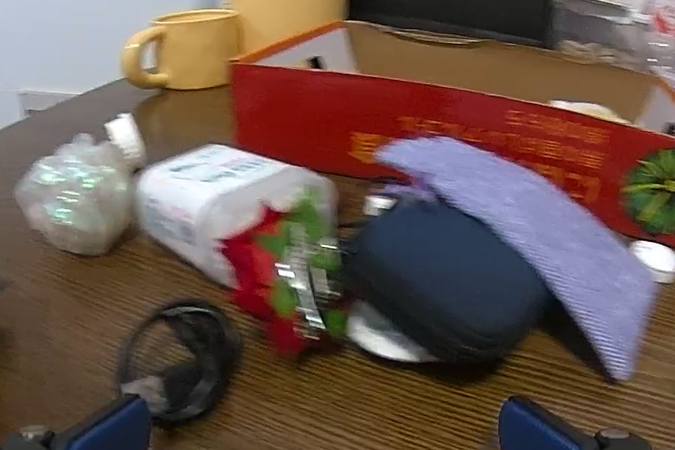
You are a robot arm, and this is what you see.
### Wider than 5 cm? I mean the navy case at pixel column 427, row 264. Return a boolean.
True

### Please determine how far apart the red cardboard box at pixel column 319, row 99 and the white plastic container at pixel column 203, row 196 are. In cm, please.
13.0 cm.

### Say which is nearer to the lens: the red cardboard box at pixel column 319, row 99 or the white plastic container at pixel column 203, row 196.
The white plastic container.

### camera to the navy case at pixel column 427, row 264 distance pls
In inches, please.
7.3 in.

